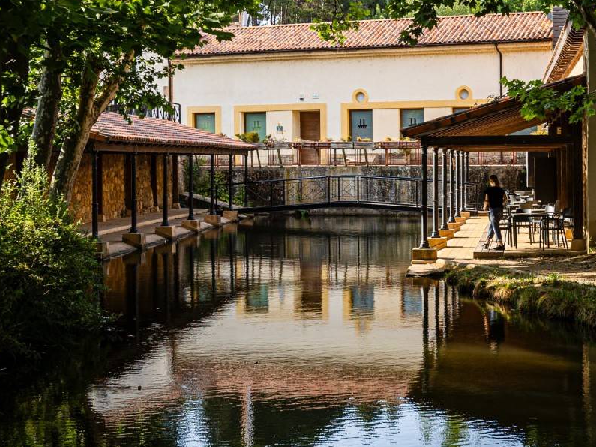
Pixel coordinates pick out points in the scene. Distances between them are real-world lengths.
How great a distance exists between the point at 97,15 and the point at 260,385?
4.37 m

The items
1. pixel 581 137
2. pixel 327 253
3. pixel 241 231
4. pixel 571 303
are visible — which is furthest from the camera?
pixel 241 231

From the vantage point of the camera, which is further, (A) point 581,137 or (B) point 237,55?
(B) point 237,55

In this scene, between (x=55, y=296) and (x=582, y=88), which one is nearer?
(x=55, y=296)

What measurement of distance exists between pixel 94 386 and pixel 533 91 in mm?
7908

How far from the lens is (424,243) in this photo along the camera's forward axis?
18384mm

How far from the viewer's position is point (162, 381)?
920 centimetres

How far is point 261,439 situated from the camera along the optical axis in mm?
7254

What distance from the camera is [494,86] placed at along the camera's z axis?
40.2 meters

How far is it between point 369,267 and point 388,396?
34.8 ft

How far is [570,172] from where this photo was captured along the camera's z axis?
1836 cm

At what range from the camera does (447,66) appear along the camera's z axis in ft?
134

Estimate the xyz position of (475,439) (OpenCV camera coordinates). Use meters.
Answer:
(1.32, 1.60, 7.22)

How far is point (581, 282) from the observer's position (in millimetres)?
13415

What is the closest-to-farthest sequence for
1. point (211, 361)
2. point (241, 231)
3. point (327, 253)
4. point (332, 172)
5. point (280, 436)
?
point (280, 436) → point (211, 361) → point (327, 253) → point (241, 231) → point (332, 172)

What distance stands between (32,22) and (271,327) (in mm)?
7593

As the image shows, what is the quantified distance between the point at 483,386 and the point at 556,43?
17.9m

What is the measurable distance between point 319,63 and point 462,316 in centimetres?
3073

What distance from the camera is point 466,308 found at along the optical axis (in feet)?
43.8

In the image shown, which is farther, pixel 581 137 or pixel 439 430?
pixel 581 137

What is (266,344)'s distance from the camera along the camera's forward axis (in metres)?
11.0

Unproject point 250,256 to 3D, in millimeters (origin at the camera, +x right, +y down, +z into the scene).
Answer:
(-1048, 713, 21322)

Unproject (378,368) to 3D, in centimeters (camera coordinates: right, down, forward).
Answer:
(81, 145, 975)
